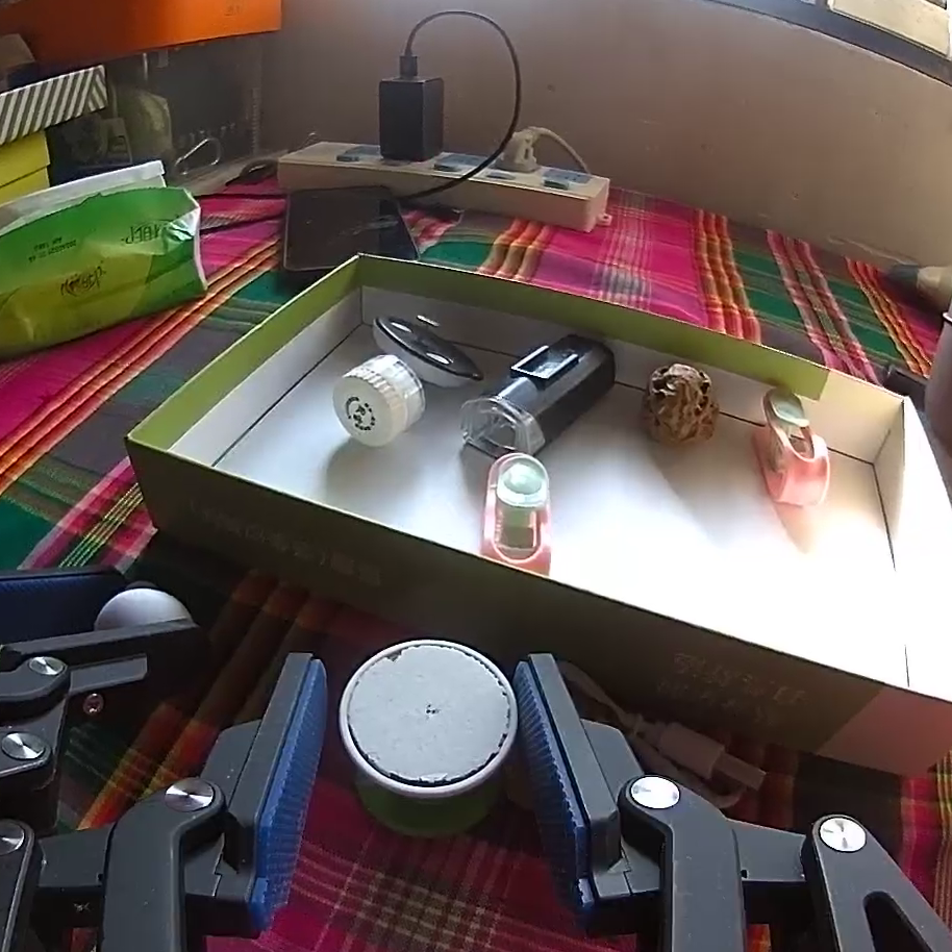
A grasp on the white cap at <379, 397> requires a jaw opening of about 3.0 cm.
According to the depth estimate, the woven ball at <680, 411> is 20.6 cm from the camera.
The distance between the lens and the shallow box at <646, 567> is 18.2 cm.
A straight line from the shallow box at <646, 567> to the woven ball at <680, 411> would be 6.0 cm long.
